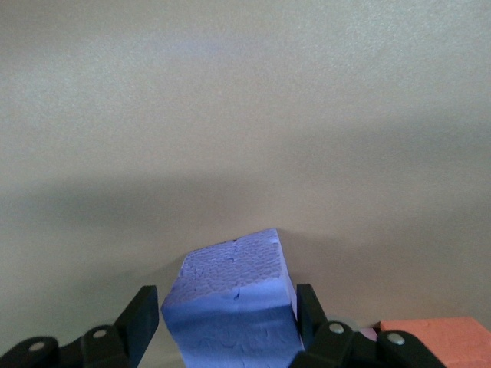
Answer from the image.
How big is the gap between the gripper tips and the block at <229, 306> (centimeters)? Number only.

2.8

